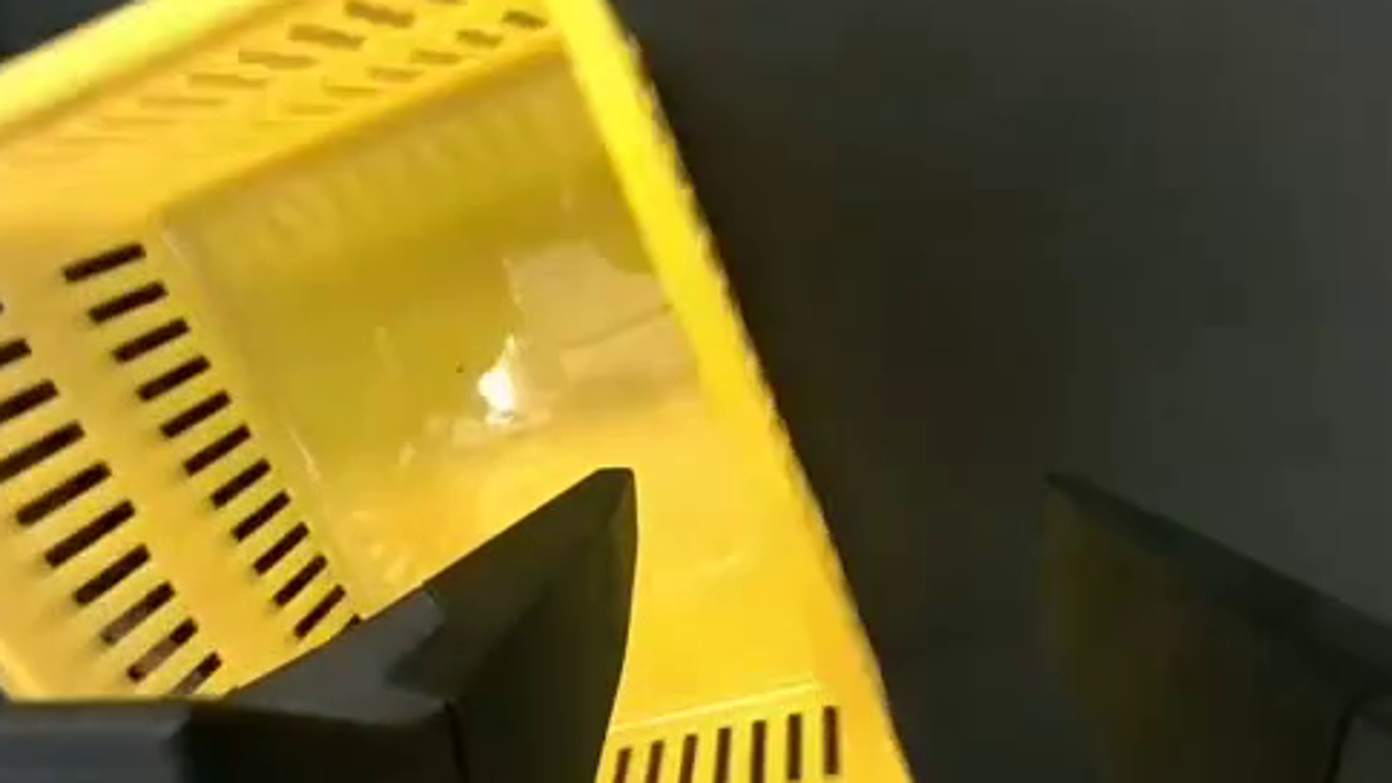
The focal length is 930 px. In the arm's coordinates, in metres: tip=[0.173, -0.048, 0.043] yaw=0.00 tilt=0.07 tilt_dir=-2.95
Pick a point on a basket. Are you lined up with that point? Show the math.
Basket: at (274, 282)
Spot straight below the gripper: (834, 340)
Gap right in the picture ≈ -0.102 m
Gap up in the picture ≈ 0.008 m
Picture right, in the arm's axes = (cos(yaw), sin(yaw)) = (cos(0.00), sin(0.00)) = (1.000, 0.000)
Picture up, in the arm's axes = (-sin(yaw), cos(yaw)) = (0.000, 1.000)
Move = gap right · picture right + gap up · picture up = -0.102 · (1.000, 0.000) + 0.008 · (0.000, 1.000) = (-0.102, 0.008) m
Target = tip + move = (0.173, -0.048) + (-0.102, 0.008) = (0.071, -0.040) m
Length of the move = √((-0.102)² + 0.008²) = 0.102 m
Lined up (within 0.02 m)? 0.102 ≥ 0.02, so no
